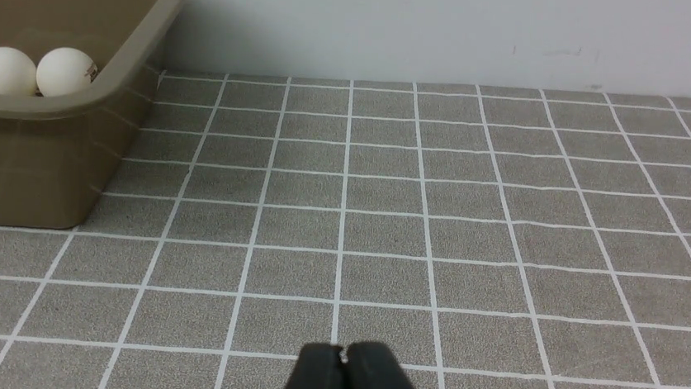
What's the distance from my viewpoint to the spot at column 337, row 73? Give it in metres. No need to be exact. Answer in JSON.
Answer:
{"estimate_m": 0.58}
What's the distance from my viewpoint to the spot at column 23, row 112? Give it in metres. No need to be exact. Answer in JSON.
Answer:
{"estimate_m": 0.33}
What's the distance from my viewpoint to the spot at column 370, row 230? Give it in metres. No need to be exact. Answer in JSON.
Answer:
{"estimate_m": 0.42}
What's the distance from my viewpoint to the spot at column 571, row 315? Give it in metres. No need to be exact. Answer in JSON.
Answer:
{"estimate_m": 0.38}
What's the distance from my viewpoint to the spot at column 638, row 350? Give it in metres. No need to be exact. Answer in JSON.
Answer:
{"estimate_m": 0.36}
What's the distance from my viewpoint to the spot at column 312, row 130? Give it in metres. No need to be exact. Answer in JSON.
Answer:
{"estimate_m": 0.52}
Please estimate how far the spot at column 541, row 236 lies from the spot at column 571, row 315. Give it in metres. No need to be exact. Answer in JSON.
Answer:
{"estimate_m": 0.06}
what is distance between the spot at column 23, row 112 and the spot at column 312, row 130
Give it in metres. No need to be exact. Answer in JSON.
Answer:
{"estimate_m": 0.22}
